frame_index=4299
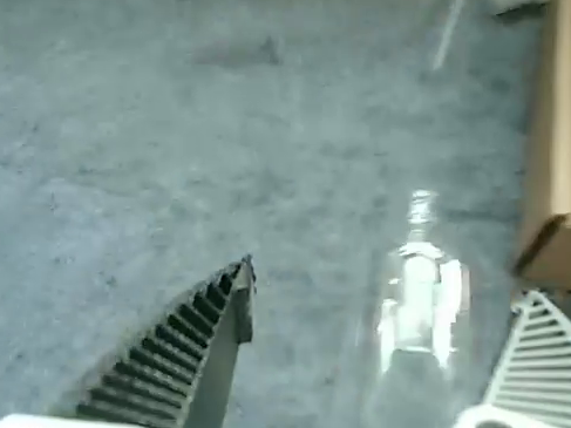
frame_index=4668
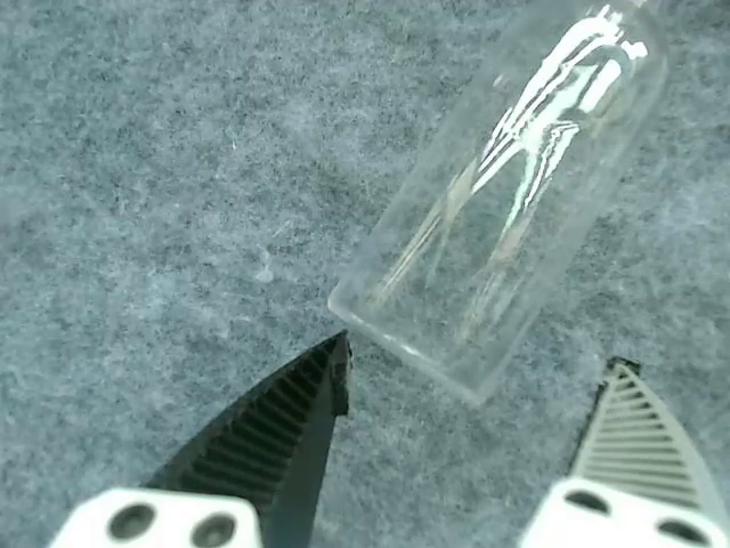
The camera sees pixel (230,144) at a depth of 5.8 inches.
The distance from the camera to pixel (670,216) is 5.4 inches.
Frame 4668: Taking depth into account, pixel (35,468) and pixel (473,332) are 4.8 inches apart.
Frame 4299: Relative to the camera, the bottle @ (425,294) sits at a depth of 7.5 inches.
